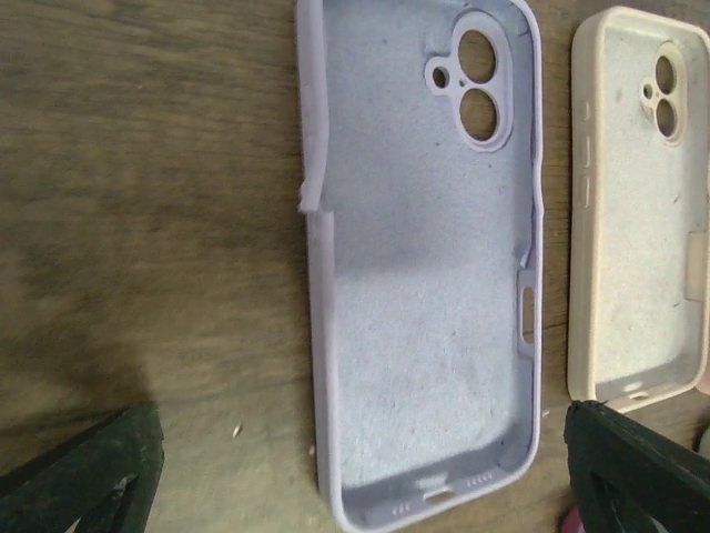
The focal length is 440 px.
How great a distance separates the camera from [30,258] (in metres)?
0.086

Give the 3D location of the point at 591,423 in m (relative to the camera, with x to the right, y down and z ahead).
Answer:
(0.045, 0.030, 0.084)

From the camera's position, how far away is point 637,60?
0.549 feet

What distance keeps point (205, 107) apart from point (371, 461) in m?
0.104

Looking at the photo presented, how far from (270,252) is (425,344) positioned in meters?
0.054

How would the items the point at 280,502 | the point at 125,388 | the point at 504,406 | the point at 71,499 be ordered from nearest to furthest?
the point at 71,499, the point at 125,388, the point at 280,502, the point at 504,406

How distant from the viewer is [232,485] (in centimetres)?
11.1

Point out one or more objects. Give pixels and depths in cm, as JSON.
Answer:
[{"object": "empty cream case", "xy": [638, 222], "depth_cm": 17.7}, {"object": "lilac phone case", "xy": [433, 333], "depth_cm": 13.2}, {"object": "bench", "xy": [133, 222], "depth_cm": 9.5}]

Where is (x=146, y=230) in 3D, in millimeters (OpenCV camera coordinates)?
(-47, -9, 96)

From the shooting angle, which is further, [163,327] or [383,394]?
[383,394]

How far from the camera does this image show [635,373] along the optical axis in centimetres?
18.5

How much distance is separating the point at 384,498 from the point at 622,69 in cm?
17.5

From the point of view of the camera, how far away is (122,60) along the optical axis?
91 millimetres

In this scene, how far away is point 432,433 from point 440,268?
52 millimetres

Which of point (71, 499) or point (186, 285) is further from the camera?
point (186, 285)

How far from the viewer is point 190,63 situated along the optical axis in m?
0.097

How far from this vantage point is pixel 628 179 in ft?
0.561

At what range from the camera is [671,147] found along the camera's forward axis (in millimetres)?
184
